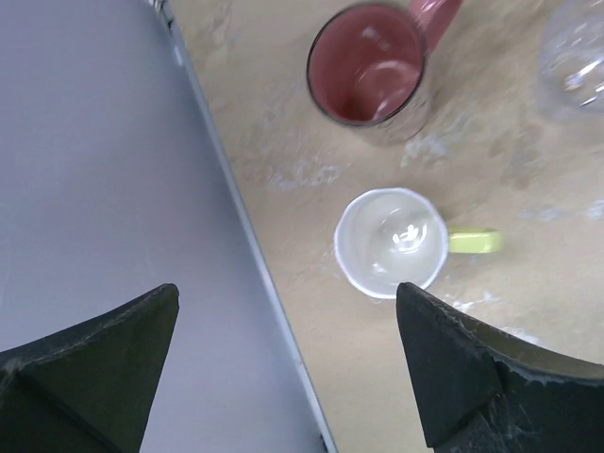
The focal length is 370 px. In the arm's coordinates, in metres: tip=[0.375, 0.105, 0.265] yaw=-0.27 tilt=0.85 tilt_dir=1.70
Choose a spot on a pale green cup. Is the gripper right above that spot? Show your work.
Pale green cup: pixel (392, 243)
Spot straight below the gripper: (395, 238)
Gap right in the picture ≈ -0.003 m
Gap up in the picture ≈ -0.005 m
Picture right, in the arm's axes = (cos(yaw), sin(yaw)) = (cos(-0.27), sin(-0.27)) = (0.964, -0.267)
Picture up, in the arm's axes = (-sin(yaw), cos(yaw)) = (0.267, 0.964)
Move = gap right · picture right + gap up · picture up = -0.003 · (0.964, -0.267) + (-0.005) · (0.267, 0.964) = (-0.004, -0.004) m
Goal = tip + move = (0.375, 0.105) + (-0.004, -0.004) = (0.371, 0.101) m
Length of the move = √((-0.004)² + (-0.004)²) = 0.006 m
Lined up (within 0.02 m)? 0.006 < 0.02, so yes
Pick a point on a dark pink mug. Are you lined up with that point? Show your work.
Dark pink mug: pixel (366, 64)
Spot straight below the gripper: (395, 238)
Gap right in the picture ≈ -0.023 m
Gap up in the picture ≈ 0.169 m
Picture right, in the arm's axes = (cos(yaw), sin(yaw)) = (cos(-0.27), sin(-0.27)) = (0.964, -0.267)
Picture up, in the arm's axes = (-sin(yaw), cos(yaw)) = (0.267, 0.964)
Move = gap right · picture right + gap up · picture up = -0.023 · (0.964, -0.267) + 0.169 · (0.267, 0.964) = (0.023, 0.169) m
Goal = tip + move = (0.375, 0.105) + (0.023, 0.169) = (0.398, 0.274) m
Length of the move = √(0.023² + 0.169²) = 0.171 m
Lined up (within 0.02 m)? 0.171 ≥ 0.02, so no
